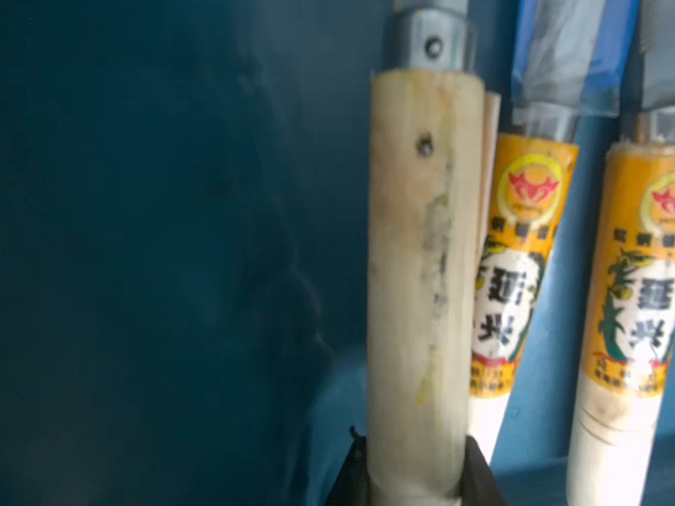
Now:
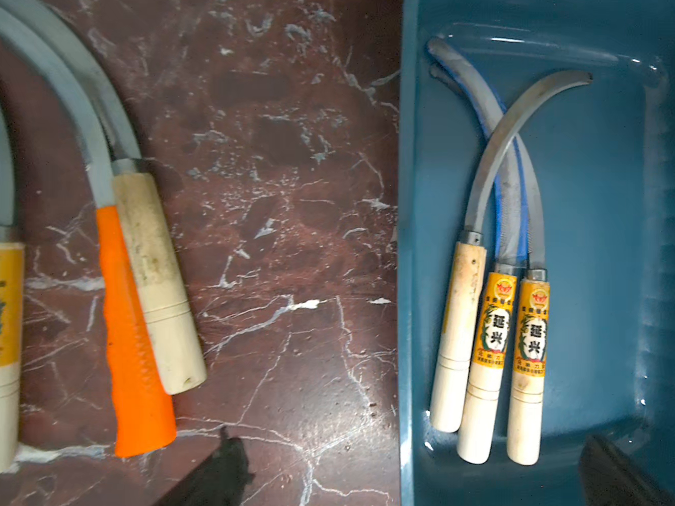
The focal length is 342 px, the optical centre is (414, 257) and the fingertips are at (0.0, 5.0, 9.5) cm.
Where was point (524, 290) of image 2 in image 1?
[621, 181]
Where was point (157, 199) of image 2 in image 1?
out of view
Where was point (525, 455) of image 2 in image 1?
out of view
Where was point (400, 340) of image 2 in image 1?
out of view
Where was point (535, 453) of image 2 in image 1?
out of view
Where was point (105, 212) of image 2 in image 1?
out of view
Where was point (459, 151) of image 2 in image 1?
out of view
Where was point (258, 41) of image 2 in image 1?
out of view
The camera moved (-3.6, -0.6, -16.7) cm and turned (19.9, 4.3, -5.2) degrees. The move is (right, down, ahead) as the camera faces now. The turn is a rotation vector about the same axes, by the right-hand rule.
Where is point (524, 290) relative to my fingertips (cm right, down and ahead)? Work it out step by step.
Match in image 1: (621, 181)
Lens distortion: small
With the camera's turn undone = (621, 181) rotated by (-19.9, -4.3, 5.2) degrees = (587, 319)
Shift in x = 587 - 524 = 63 px
Pixels from centre = 587 - 414 = 173 px
Depth = (focal length * move right - pixels from centre * move ahead) / shift = (342 * (-3.6) - 173 * (-16.7)) / 63 = (-1231.2 - (-2889.1)) / 63 = 1657.9 / 63 = 26.3 cm
Right of the camera = (x - centre x) * depth / focal length = (524 - 414) * 26.3 / 342 = 8.5 cm
Down from the camera = (y - centre y) * depth / focal length = (290 - 257) * 26.3 / 342 = 2.5 cm
Offset = (right, down, depth) - fingertips = (8.5, 2.5, 26.3) - (0.0, 5.0, 9.5) = (8.5, -2.5, 16.8) cm
If I closed now, would that point be between the fingertips? no
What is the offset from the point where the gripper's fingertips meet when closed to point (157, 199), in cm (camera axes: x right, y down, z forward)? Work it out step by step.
Match in image 1: out of view, so can't triangulate
Depth ~ 21.1 cm
Right of the camera ~ -15.9 cm
Down from the camera ~ -3.4 cm
Offset = (right, down, depth) - fingertips = (-15.9, -3.4, 21.1) - (0.0, 5.0, 9.5) = (-15.9, -8.4, 11.6) cm
If I closed now, would that point be between the fingertips? no
